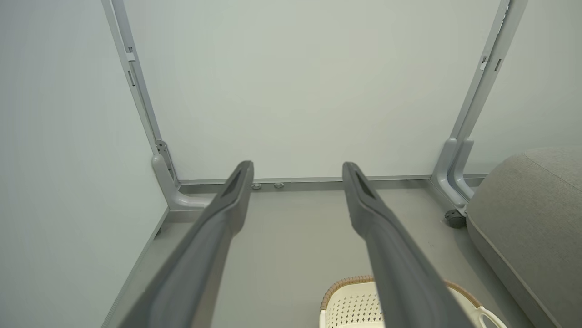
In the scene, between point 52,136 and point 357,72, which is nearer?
point 52,136

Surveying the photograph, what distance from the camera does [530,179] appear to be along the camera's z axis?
1.493 feet

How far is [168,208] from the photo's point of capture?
661mm

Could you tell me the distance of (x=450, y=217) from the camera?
2.335 feet

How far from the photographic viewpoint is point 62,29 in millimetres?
319

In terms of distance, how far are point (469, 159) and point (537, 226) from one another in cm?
43.3

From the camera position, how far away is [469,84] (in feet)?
2.154

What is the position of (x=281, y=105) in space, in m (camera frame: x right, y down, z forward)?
(-0.025, -0.152, 0.654)

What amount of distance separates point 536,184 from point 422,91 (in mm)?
356

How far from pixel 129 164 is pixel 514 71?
3.564 ft

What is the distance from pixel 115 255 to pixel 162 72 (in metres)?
0.449

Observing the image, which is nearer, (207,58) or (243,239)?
(207,58)

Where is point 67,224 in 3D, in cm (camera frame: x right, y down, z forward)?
(-35.2, 10.5, 33.6)

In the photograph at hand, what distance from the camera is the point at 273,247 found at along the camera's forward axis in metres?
0.646

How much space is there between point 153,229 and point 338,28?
706 millimetres

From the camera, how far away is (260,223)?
717 millimetres

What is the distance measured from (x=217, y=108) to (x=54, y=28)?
14.57 inches

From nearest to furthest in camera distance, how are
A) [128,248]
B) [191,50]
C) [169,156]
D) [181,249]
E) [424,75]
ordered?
[181,249] < [128,248] < [191,50] < [424,75] < [169,156]

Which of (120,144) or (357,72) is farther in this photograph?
(357,72)

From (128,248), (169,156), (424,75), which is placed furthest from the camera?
(169,156)

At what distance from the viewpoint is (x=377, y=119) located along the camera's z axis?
27.42 inches

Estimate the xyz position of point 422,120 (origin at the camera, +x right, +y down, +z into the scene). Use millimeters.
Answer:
(423, -121, 707)

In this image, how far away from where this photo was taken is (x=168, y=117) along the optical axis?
2.128 ft
